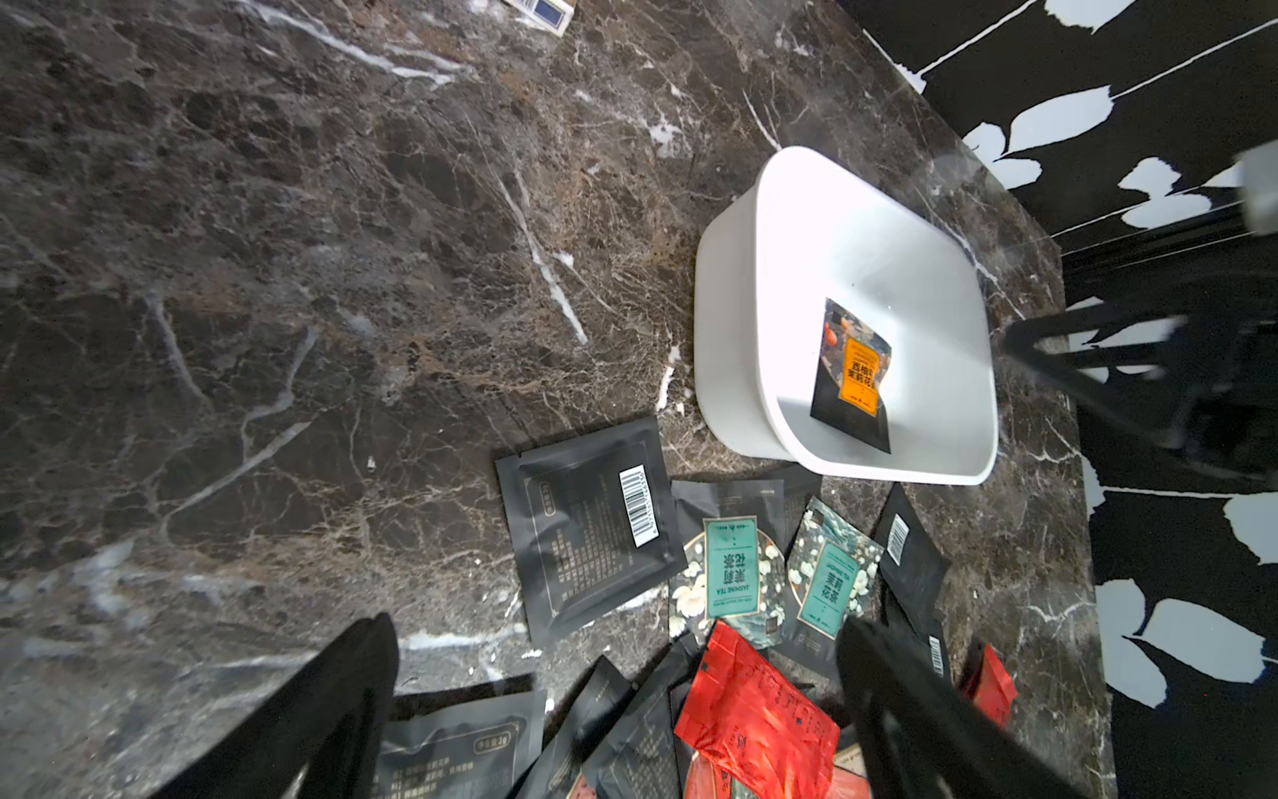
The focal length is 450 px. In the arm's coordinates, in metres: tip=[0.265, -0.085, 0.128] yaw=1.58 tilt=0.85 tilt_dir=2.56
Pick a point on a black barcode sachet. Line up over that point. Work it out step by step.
Black barcode sachet: at (588, 533)
Where the gripper would land: (485, 567)
Gap right in the picture ~ 0.045 m
Gap up in the picture ~ 0.011 m
Picture right, in the arm's axes = (cos(yaw), sin(yaw)) = (cos(1.58), sin(1.58)) = (-0.009, 1.000)
Picture up, in the arm's axes = (-sin(yaw), cos(yaw)) = (-1.000, -0.009)
Move = gap right * picture right + gap up * picture up = 0.045 * (-0.009, 1.000) + 0.011 * (-1.000, -0.009) = (-0.011, 0.045) m
Goal = tip + move = (0.265, -0.085) + (-0.011, 0.045) = (0.254, -0.040) m
Length of the move = sqrt((-0.011)**2 + 0.045**2) = 0.046 m
Lined up already (within 0.02 m)? 0.046 >= 0.02, so no
